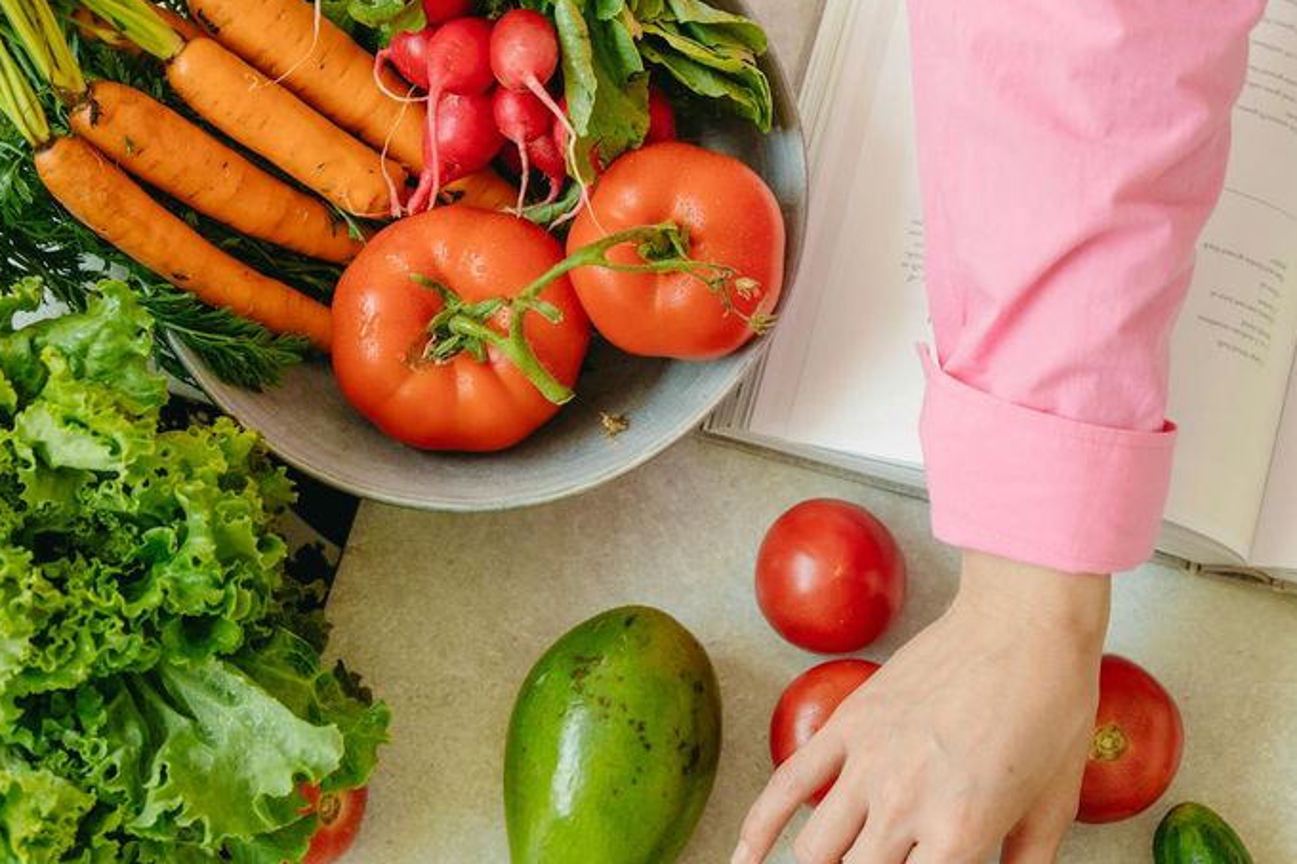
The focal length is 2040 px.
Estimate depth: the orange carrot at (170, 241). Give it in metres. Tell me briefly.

Depth: 0.708 metres.

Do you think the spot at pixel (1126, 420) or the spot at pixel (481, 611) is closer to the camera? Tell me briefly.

The spot at pixel (1126, 420) is closer.

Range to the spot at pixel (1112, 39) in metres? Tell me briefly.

The depth is 0.637 metres.

